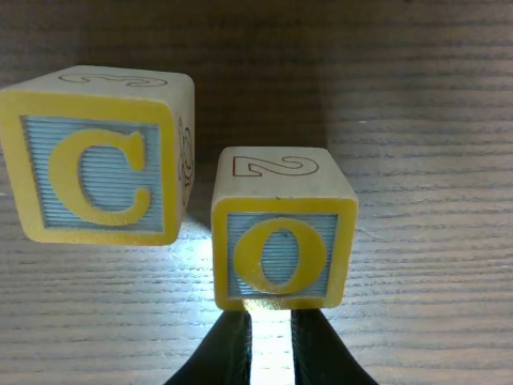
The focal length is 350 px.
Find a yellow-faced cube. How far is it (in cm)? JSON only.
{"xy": [285, 202], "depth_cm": 6.9}
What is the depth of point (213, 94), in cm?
8.7
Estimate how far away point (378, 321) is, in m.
0.127
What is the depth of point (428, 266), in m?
0.118
